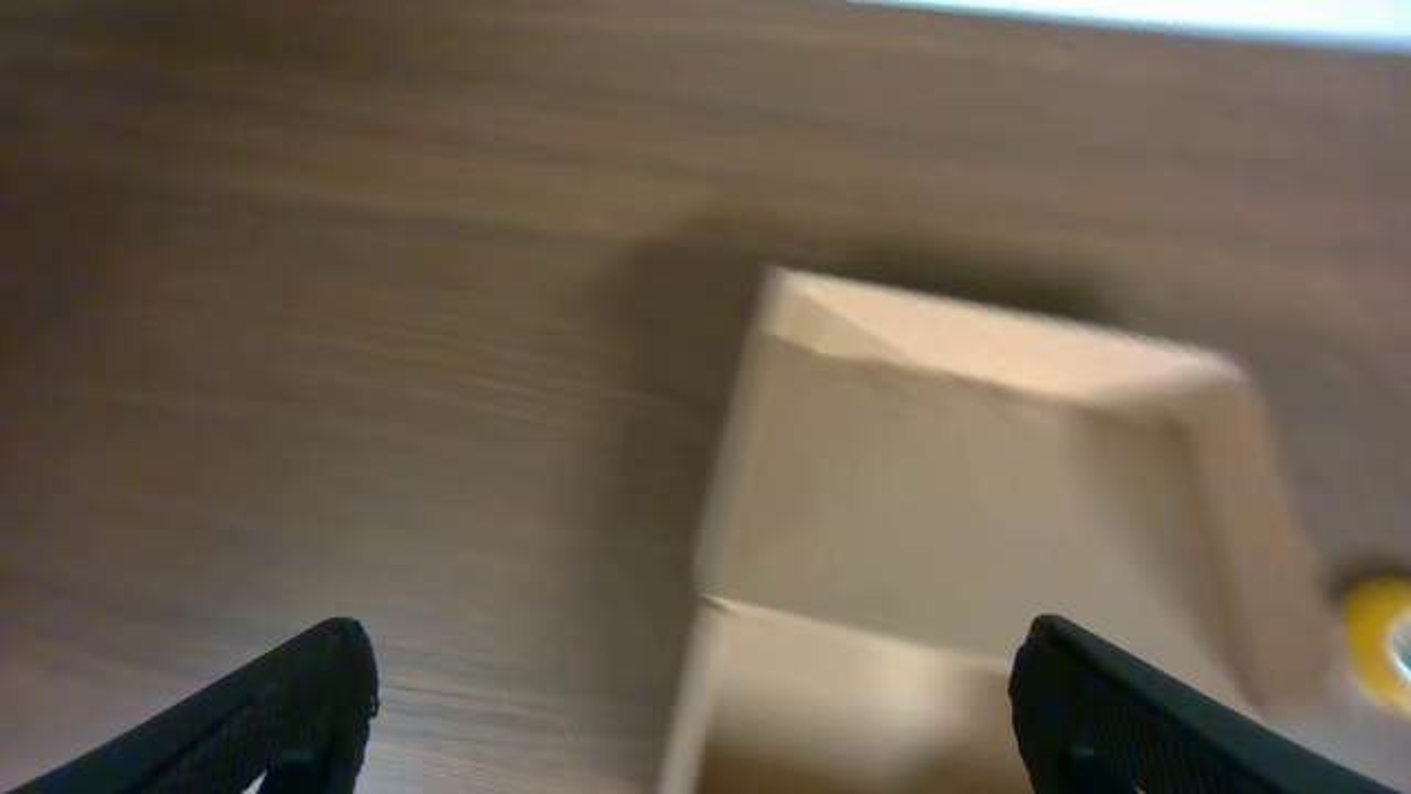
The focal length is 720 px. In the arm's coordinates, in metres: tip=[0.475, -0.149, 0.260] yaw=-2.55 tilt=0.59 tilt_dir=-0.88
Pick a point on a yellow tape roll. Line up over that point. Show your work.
Yellow tape roll: at (1374, 636)
Spot straight below the gripper: (737, 552)
Error right in the picture ~ 0.281 m
Error up in the picture ~ -0.041 m
Picture right, in the arm's axes = (cos(yaw), sin(yaw)) = (cos(-2.55), sin(-2.55)) = (-0.830, -0.558)
Picture up, in the arm's axes = (-sin(yaw), cos(yaw)) = (0.558, -0.830)
Move = error right * picture right + error up * picture up = 0.281 * (-0.830, -0.558) + (-0.041) * (0.558, -0.830) = (-0.256, -0.123) m
Goal = tip + move = (0.475, -0.149) + (-0.256, -0.123) = (0.219, -0.272) m
Distance to move = sqrt((-0.256)**2 + (-0.123)**2) = 0.284 m
Lined up before moving (within 0.02 m)? 0.284 >= 0.02, so no
